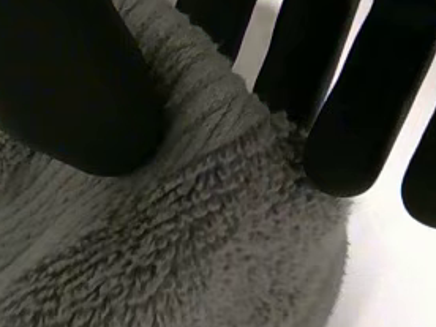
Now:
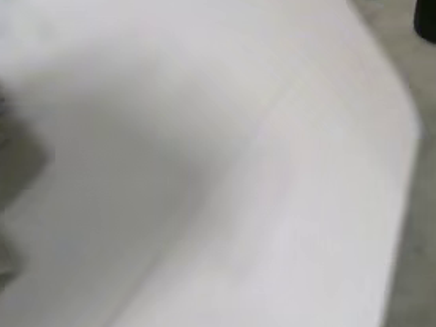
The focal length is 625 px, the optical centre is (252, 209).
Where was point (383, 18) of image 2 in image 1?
out of view
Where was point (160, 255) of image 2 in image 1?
out of view
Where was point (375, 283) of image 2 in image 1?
out of view
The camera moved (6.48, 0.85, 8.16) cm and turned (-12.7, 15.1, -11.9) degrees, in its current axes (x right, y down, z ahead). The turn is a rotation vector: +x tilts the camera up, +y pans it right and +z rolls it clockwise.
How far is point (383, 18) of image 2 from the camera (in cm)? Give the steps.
Same point in image 1: out of view, so can't triangulate
Estimated depth ≈ 56.9 cm
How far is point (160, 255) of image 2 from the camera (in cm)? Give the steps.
Same point in image 1: out of view, so can't triangulate
Estimated depth ≈ 22.8 cm
